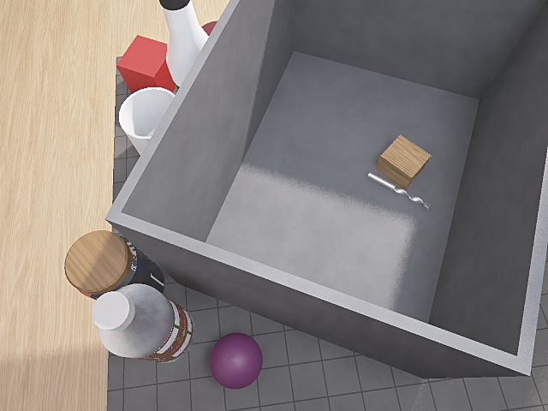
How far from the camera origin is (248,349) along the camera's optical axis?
423 mm

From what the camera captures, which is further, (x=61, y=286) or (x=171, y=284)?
(x=61, y=286)

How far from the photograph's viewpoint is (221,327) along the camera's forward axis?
0.48 metres

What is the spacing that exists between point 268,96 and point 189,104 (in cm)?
24.7

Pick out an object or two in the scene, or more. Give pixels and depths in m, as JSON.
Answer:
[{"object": "jar", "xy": [109, 265], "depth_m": 0.389}, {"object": "block", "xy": [145, 65], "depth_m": 0.565}, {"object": "bottle", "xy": [143, 324], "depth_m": 0.351}]

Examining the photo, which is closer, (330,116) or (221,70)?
(221,70)

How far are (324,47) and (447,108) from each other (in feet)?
0.65

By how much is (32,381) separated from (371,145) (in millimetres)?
1117

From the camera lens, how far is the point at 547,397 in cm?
44.0

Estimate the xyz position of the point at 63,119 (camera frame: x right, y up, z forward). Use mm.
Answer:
(-746, 305, 1460)

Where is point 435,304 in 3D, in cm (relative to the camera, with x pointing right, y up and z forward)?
(18.4, -11.3, 46.8)

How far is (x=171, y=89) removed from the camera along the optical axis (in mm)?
613

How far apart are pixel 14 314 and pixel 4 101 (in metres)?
0.80

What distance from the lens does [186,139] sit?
37.1 cm

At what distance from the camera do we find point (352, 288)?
491mm

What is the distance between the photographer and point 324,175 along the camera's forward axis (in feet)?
1.81

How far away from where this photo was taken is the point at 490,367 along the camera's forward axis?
271mm

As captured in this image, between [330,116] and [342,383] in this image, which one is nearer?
[342,383]
